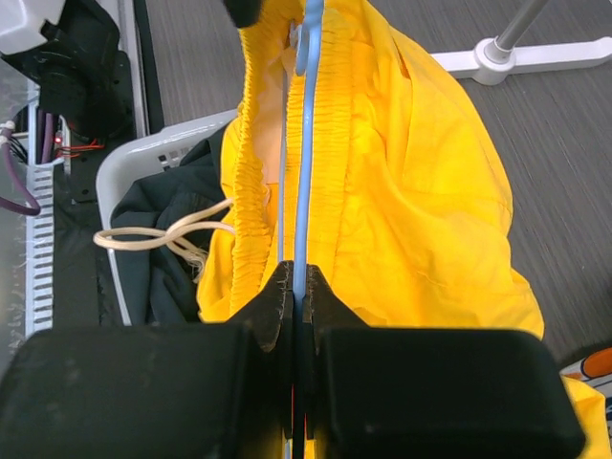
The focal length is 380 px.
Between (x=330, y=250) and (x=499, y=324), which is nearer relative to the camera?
(x=499, y=324)

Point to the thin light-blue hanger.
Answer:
(304,191)

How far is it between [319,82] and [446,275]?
0.151m

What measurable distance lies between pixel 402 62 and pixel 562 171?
0.349m

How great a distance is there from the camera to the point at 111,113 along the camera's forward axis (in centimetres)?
39.3

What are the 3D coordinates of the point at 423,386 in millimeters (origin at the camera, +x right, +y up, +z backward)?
(10, -13, -31)

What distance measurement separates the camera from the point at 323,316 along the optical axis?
0.302 feet

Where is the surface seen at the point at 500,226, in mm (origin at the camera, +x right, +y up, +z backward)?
(115, 2, -221)

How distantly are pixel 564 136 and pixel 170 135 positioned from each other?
0.494 m

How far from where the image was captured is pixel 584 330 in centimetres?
40.7

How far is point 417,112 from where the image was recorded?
0.238 meters

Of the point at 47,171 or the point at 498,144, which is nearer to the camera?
the point at 47,171

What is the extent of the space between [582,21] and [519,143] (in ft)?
0.890

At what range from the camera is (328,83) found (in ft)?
0.839

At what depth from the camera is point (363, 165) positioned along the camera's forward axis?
25.4cm

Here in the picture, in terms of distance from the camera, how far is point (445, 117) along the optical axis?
23.8 cm

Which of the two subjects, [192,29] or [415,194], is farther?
[192,29]

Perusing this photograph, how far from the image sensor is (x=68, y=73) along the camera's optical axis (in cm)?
31.1

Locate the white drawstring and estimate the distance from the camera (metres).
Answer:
(163,234), 0.270 metres
